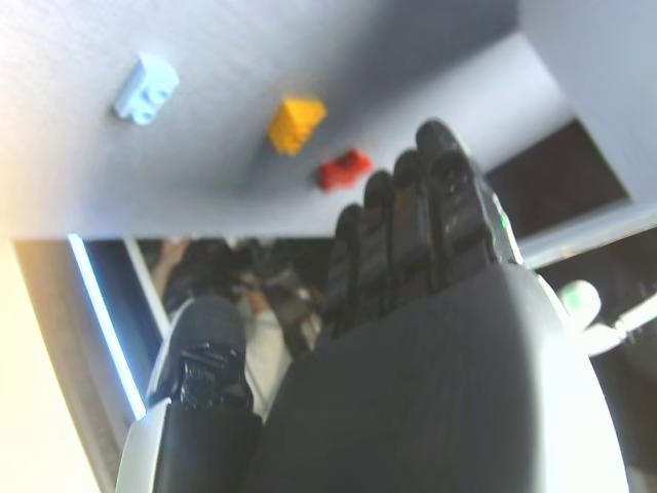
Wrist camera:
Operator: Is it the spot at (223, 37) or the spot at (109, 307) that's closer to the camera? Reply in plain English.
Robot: Weighing the spot at (223, 37) against the spot at (109, 307) for camera distance, the nearer is the spot at (223, 37).
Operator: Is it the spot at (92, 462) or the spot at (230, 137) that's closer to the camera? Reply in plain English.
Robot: Weighing the spot at (92, 462) against the spot at (230, 137) for camera distance, the nearer is the spot at (230, 137).
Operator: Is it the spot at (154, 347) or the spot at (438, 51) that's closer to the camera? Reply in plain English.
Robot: Weighing the spot at (154, 347) against the spot at (438, 51) for camera distance, the nearer is the spot at (438, 51).
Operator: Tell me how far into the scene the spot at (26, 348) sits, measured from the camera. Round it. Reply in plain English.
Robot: The distance between the lens and the spot at (26, 348) is 37 cm.
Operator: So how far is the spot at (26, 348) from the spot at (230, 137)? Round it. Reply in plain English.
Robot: The 3D distance between the spot at (26, 348) and the spot at (230, 137) comes to 36 cm.
